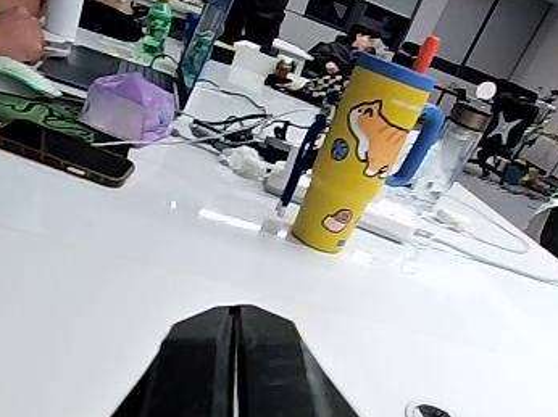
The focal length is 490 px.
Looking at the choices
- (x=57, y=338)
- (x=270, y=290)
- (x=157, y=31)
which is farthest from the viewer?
(x=157, y=31)

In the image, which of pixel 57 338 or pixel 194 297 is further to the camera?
pixel 194 297

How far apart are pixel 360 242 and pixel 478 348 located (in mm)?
206

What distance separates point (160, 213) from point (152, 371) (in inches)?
17.57

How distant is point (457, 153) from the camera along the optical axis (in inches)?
35.67

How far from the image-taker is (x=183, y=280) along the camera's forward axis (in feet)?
1.30

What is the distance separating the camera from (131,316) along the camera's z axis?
1.074 ft

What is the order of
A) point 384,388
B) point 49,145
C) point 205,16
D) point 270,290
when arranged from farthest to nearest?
1. point 205,16
2. point 49,145
3. point 270,290
4. point 384,388

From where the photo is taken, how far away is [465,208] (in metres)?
1.04

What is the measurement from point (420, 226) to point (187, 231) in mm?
447

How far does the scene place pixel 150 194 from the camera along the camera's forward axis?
54.0 cm

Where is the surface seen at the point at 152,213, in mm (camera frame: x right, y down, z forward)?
(-131, 5, 497)

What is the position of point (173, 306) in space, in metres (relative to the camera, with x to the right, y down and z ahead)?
(-0.080, 0.074, 0.357)

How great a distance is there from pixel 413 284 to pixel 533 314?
17.4cm

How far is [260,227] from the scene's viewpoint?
567 millimetres

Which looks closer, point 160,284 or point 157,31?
point 160,284

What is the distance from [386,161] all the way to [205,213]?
0.20 m

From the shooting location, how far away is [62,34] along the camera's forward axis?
114.4 centimetres

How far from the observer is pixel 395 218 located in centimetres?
70.9

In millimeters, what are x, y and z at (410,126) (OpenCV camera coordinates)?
(131, -80, 533)

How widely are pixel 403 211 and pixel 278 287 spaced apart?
35.8 centimetres

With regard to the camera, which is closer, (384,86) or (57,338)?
(57,338)

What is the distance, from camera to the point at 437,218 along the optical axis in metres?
0.89
